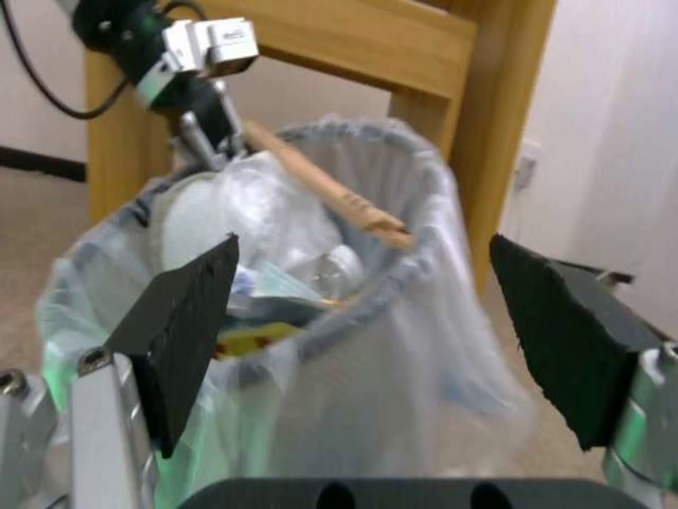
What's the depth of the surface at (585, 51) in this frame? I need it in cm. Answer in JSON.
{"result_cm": 132.9}

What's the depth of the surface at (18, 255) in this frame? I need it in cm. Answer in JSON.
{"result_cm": 72.4}

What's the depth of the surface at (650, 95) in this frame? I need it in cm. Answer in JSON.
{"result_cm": 140.9}

